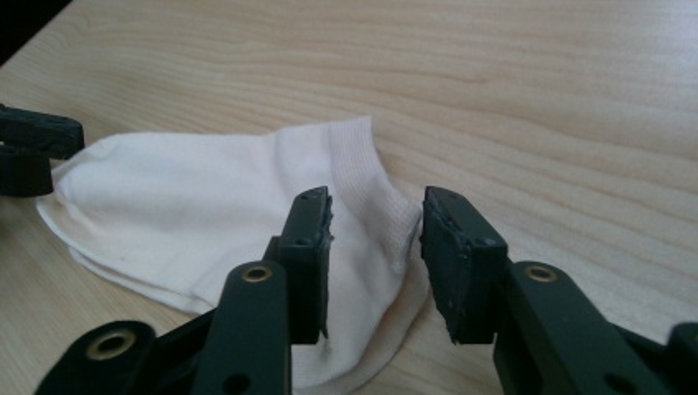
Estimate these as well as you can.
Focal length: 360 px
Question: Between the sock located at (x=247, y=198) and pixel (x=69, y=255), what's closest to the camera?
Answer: The sock located at (x=247, y=198).

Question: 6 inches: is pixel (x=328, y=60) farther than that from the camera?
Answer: Yes.

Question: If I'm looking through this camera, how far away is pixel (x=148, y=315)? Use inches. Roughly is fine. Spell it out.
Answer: Six inches.

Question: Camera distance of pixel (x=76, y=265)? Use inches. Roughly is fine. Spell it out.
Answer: Seven inches.

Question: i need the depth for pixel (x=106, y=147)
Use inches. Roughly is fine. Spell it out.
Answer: Seven inches.

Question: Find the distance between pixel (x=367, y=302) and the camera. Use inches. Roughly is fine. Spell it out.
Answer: Four inches.

